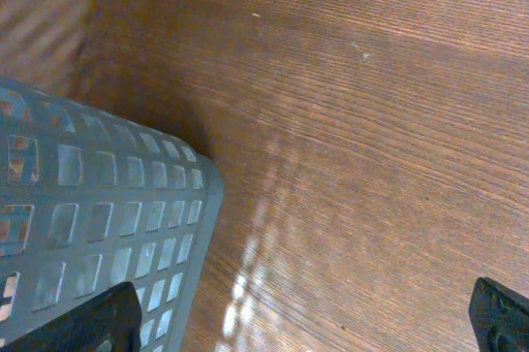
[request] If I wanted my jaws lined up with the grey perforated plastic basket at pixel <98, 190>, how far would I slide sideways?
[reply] Left: 12.3 cm.
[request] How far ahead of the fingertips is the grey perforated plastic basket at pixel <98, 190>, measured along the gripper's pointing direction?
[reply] 10.3 cm.
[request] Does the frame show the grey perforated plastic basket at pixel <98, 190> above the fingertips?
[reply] Yes.
